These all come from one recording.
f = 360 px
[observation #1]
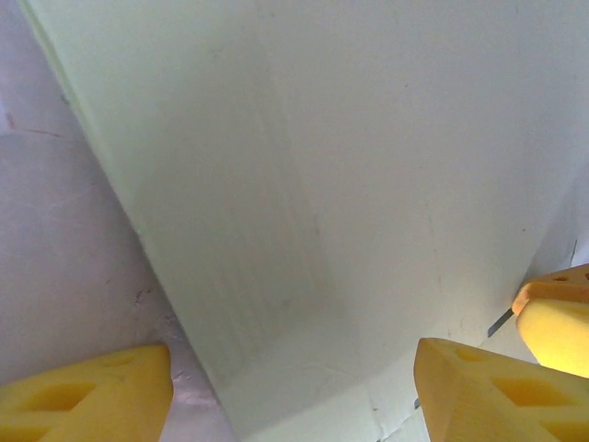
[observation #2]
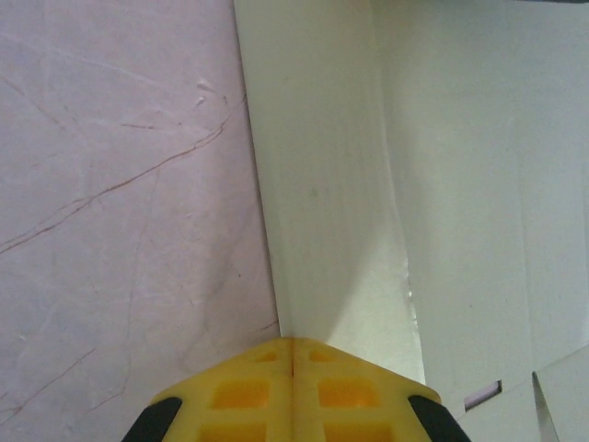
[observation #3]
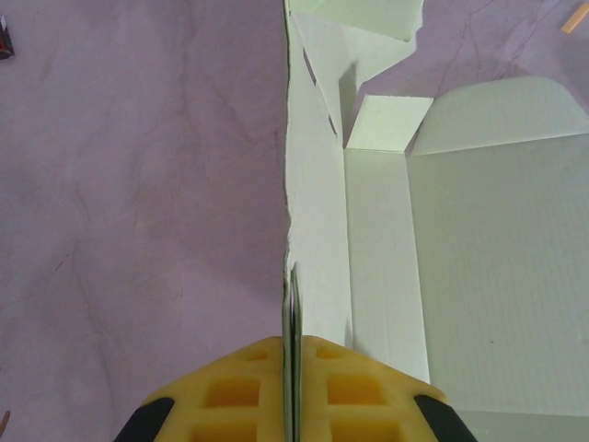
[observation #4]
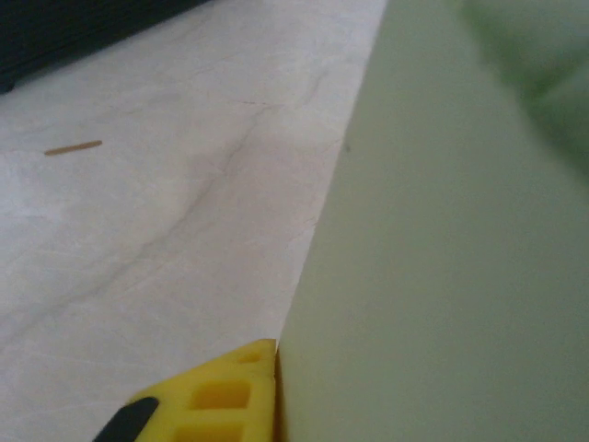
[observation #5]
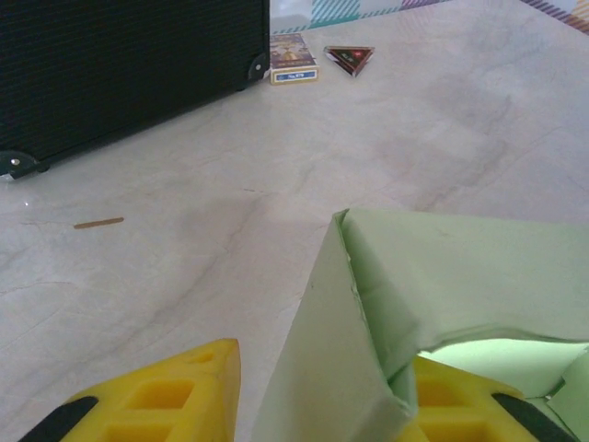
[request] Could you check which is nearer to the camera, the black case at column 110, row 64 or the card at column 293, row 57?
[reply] The black case, it seems.
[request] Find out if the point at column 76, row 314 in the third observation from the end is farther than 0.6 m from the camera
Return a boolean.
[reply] false
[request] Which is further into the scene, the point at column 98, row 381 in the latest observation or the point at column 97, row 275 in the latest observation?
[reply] The point at column 97, row 275 in the latest observation, I'd say.
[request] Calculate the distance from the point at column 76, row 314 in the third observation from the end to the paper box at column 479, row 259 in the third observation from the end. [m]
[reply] Around 0.276 m.
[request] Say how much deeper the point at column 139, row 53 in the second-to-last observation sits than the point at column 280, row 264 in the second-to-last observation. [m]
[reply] It's 0.096 m deeper.
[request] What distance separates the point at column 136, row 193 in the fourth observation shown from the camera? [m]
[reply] Roughly 0.238 m.
